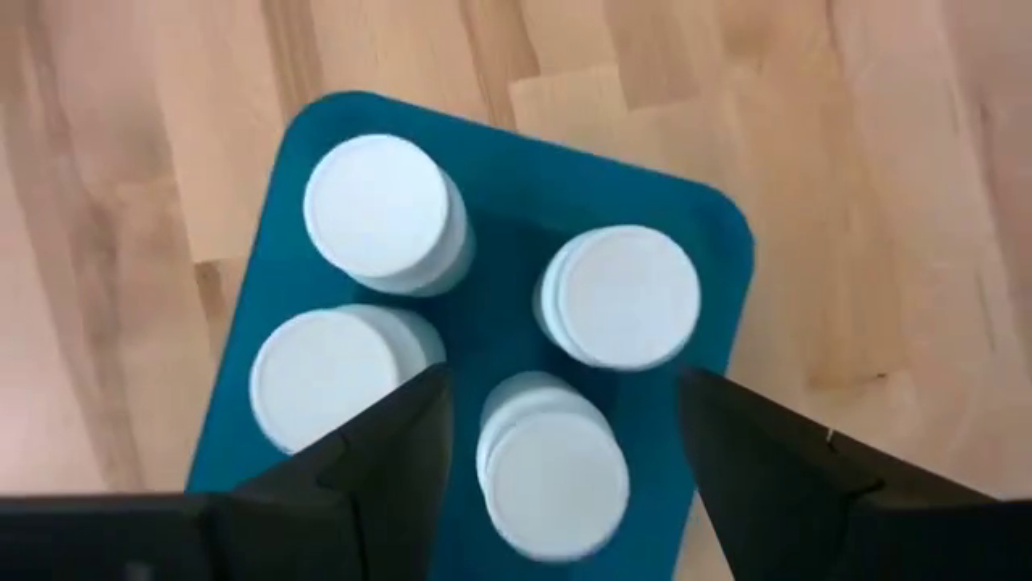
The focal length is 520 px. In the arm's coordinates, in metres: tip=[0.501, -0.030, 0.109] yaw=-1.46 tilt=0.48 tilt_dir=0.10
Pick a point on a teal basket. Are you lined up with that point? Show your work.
Teal basket: pixel (708, 257)
Where the gripper would land: (560, 384)
Offset right in the image ≈ 0.043 m
Offset up in the image ≈ 0.035 m
Image right, in the arm's axes = (cos(yaw), sin(yaw)) = (cos(-1.46), sin(-1.46)) = (0.111, -0.994)
Image up, in the arm's axes = (-sin(yaw), cos(yaw)) = (0.994, 0.111)
Move = offset right × image right + offset up × image up = 0.043 × (0.111, -0.994) + 0.035 × (0.994, 0.111) = (0.040, -0.039) m
Goal = tip + move = (0.501, -0.030) + (0.040, -0.039) = (0.541, -0.069) m
Distance to move = √(0.040² + (-0.039)²) = 0.056 m
Lined up (within 0.02 m)? 0.056 ≥ 0.02, so no
